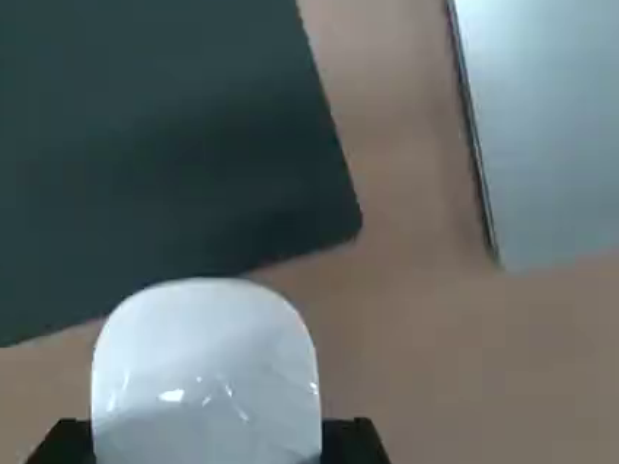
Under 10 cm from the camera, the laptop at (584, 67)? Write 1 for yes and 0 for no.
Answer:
0
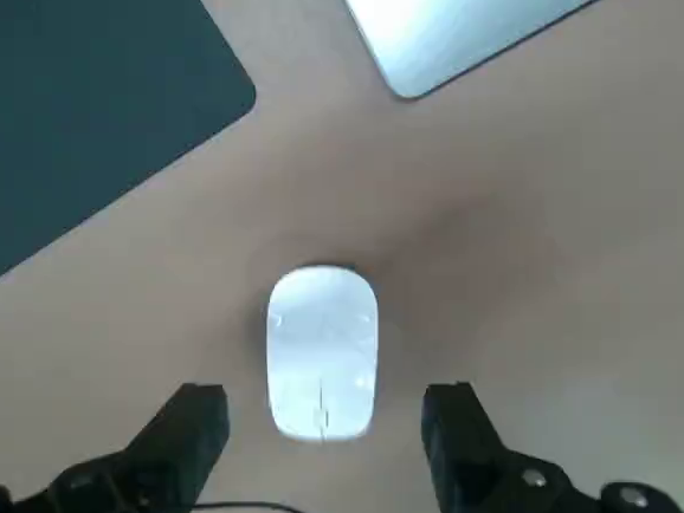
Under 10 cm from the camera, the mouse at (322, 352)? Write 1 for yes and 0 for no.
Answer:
0
